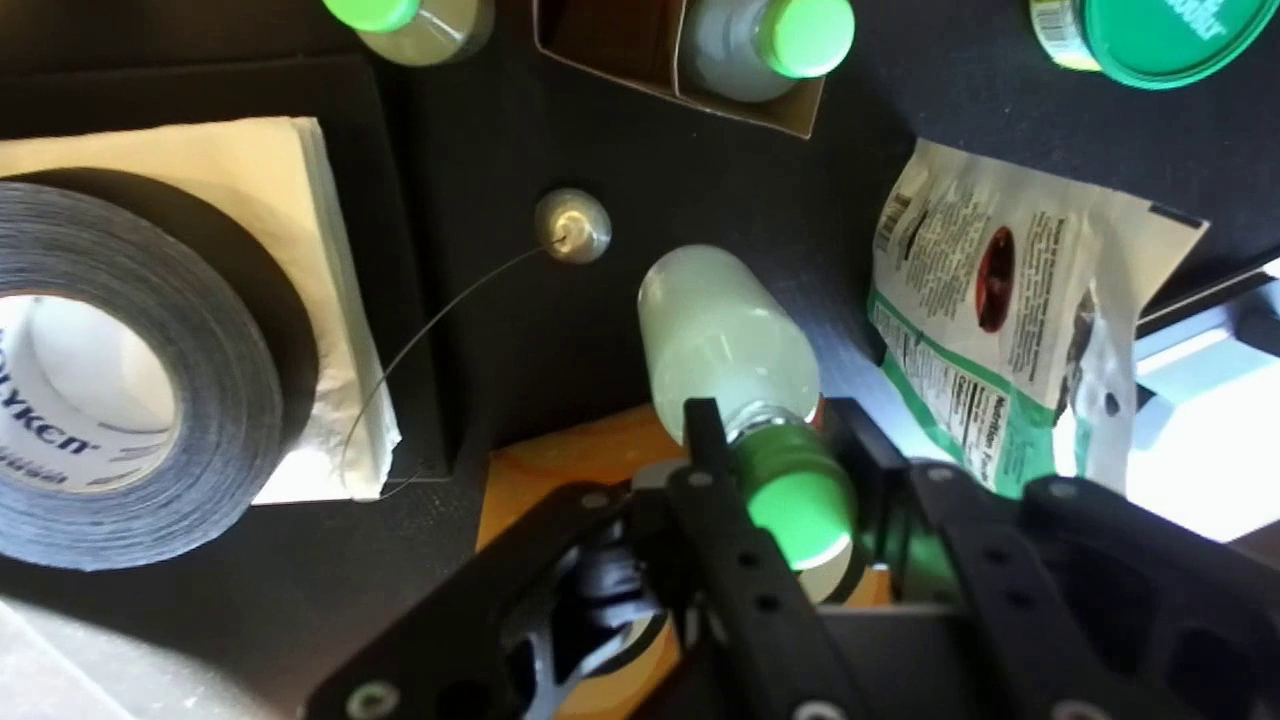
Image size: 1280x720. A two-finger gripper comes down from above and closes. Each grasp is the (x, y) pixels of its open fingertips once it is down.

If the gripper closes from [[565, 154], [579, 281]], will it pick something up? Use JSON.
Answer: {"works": true}

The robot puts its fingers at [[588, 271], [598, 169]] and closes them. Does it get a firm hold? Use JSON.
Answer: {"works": true}

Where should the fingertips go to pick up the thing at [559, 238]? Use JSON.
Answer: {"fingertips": [[517, 224], [627, 216]]}

